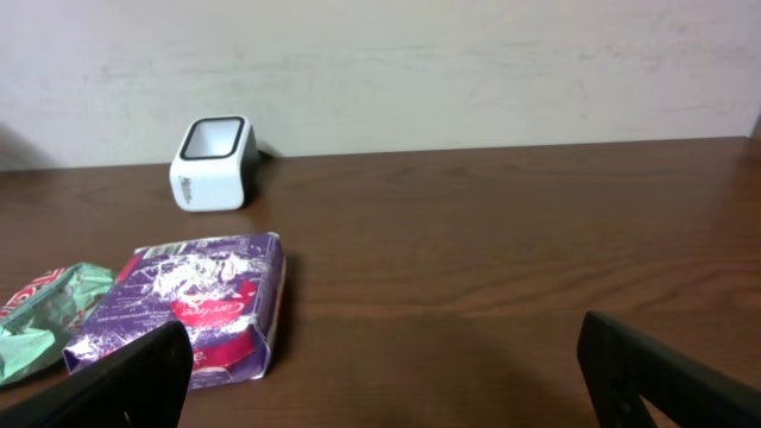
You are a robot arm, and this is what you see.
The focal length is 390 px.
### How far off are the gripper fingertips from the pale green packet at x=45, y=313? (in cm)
31.9 cm, roughly.

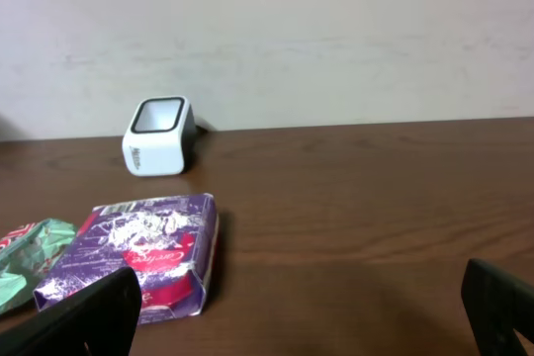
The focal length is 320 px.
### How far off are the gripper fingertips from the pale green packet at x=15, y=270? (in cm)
31.3 cm, roughly.

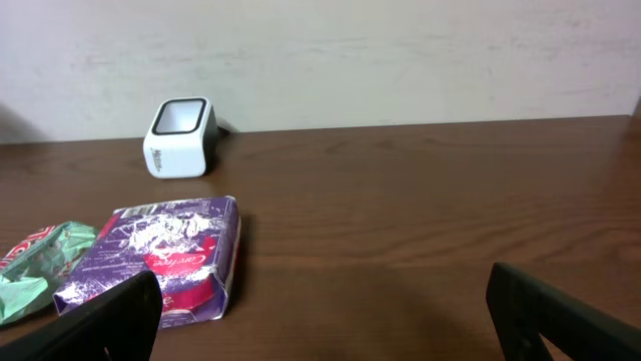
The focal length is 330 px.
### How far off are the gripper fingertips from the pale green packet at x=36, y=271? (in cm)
31.3 cm, roughly.

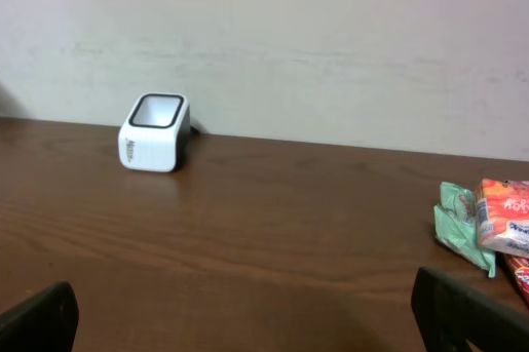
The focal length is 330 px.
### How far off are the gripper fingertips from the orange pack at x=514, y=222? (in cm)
34.2 cm, roughly.

